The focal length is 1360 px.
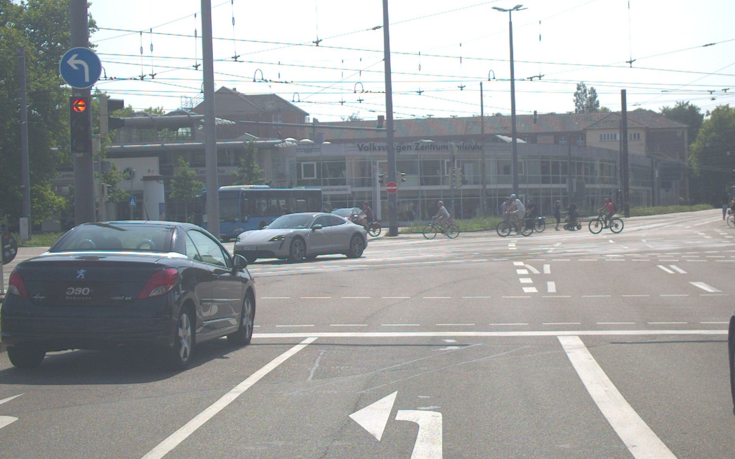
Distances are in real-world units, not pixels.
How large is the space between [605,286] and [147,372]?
50.6 ft

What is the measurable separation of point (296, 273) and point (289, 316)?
1185cm

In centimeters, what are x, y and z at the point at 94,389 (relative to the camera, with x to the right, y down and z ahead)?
(-228, 133, 1132)

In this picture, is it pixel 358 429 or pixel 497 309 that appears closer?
pixel 358 429

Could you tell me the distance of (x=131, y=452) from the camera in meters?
8.41

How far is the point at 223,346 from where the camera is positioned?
15.1 m

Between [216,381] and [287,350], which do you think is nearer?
[216,381]

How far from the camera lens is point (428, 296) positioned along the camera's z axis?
23921 millimetres

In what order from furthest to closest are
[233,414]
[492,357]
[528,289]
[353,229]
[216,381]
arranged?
[353,229], [528,289], [492,357], [216,381], [233,414]

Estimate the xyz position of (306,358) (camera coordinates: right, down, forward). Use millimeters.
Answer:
(-625, 1311, 13872)

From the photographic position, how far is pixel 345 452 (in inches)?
333

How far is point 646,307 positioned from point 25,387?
11743 mm

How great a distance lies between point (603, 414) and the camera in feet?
33.2

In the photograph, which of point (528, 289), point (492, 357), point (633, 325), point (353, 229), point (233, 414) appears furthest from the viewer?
point (353, 229)

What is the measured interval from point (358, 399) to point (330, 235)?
93.2 ft

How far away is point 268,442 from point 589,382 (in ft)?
12.8

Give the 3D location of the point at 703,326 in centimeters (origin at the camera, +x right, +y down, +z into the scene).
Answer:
(433, 125, 1747)

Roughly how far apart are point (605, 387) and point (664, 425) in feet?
6.35

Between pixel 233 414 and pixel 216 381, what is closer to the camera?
pixel 233 414

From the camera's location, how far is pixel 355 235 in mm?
40212

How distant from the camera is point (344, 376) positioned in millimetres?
12417

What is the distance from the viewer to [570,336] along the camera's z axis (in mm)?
16138

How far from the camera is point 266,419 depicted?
32.2 feet
